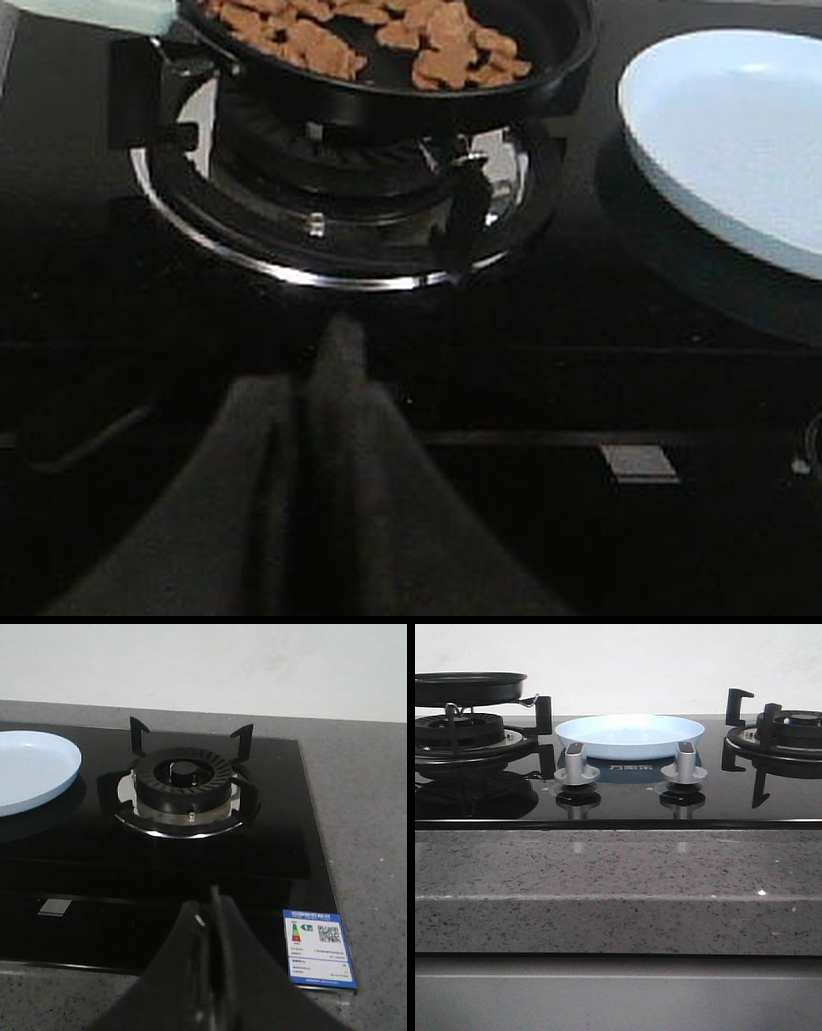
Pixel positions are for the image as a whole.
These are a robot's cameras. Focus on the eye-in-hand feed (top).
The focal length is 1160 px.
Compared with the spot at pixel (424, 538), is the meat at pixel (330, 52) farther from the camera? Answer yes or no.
Yes.
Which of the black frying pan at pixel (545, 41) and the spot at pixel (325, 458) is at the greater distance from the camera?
The black frying pan at pixel (545, 41).
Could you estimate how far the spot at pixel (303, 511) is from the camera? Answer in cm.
10.6 cm.
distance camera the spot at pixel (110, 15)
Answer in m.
0.352 m.
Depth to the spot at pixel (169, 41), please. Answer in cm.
42.7 cm.
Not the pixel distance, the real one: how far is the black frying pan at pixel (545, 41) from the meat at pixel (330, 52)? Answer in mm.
88 mm.
